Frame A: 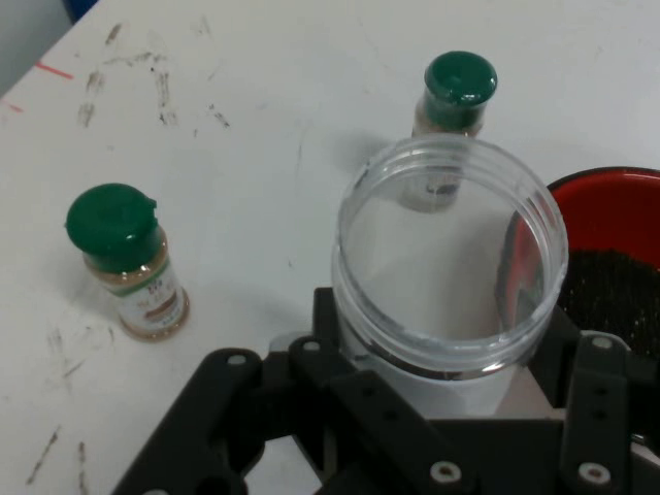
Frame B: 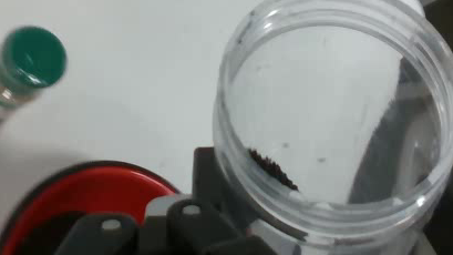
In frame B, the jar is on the right.
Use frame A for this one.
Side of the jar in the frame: left.
